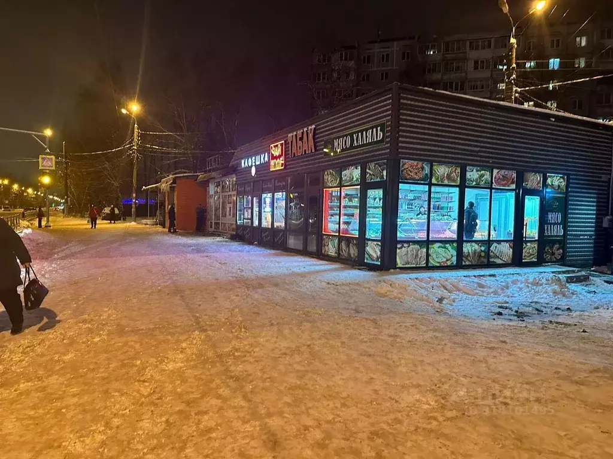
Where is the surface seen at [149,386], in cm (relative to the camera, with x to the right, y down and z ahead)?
(-153, 153, 403)

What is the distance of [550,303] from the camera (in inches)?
328

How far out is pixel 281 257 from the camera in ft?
46.0

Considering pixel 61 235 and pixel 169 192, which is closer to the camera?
pixel 61 235

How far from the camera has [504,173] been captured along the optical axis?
1223 centimetres

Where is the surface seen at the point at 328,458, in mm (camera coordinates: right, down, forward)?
(156, 1589, 2879)

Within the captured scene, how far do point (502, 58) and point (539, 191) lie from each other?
39665mm

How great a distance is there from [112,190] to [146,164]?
5.32 m

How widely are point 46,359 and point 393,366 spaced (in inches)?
155

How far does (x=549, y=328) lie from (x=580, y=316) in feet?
4.57

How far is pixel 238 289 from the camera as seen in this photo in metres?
8.69

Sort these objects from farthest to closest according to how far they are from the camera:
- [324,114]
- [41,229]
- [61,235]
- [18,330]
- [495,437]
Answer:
[41,229] > [61,235] > [324,114] > [18,330] > [495,437]

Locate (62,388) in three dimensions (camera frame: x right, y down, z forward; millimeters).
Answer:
(-2335, 1527, 3971)

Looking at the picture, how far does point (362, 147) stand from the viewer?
11.7 m

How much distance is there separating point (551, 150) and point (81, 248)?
56.7 ft

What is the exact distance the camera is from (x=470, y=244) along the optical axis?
38.7 feet

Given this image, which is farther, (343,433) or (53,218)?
(53,218)

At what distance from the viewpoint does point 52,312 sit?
22.2 ft

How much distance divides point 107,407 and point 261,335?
2.34 m

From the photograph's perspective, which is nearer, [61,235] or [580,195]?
[580,195]

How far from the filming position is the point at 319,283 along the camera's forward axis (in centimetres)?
945

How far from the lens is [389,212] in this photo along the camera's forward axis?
35.0 feet

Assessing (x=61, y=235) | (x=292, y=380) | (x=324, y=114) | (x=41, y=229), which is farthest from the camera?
(x=41, y=229)
